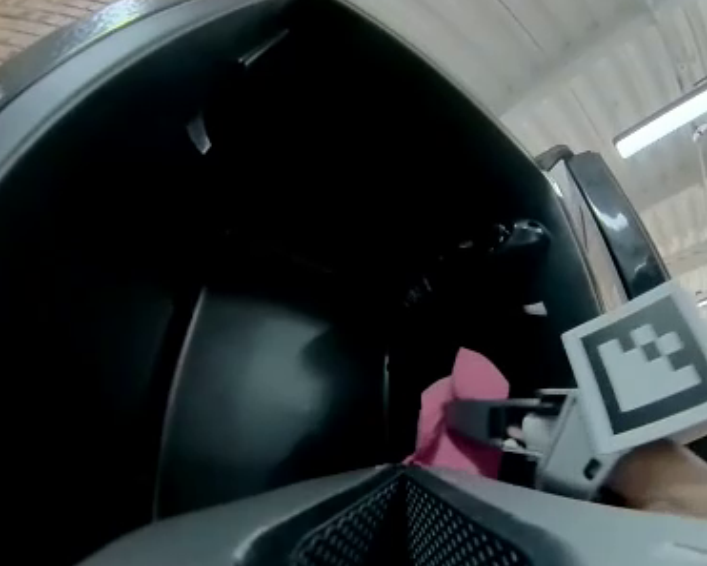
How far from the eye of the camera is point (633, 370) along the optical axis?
85 millimetres

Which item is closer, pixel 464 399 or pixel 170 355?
pixel 464 399

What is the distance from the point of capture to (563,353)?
209 mm

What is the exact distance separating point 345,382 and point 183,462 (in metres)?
0.225

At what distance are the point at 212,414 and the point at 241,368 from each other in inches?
2.49

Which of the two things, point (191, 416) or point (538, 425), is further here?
point (191, 416)

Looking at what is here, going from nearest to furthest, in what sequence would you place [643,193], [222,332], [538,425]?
[538,425] → [222,332] → [643,193]

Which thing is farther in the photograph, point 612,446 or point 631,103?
point 631,103

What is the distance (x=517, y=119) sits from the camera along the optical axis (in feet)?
5.668

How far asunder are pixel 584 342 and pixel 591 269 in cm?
16.3

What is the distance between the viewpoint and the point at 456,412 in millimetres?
193

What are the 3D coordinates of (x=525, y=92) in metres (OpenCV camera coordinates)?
(1.097, -1.359, 1.606)

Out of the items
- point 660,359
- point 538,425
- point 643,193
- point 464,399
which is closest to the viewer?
point 660,359

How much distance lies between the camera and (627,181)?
200.7cm

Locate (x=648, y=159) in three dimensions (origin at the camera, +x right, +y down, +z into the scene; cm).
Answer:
(259.8, -128.3, 174.6)

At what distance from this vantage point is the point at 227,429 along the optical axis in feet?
0.963

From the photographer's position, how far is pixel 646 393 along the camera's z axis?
2.95 inches

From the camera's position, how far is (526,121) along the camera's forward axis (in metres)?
1.847

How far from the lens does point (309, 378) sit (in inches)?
14.61

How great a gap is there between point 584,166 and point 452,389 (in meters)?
0.303

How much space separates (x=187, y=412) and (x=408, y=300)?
0.989 feet

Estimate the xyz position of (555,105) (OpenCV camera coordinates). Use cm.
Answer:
(141.8, -139.3, 168.6)

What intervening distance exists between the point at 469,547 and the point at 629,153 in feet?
8.308
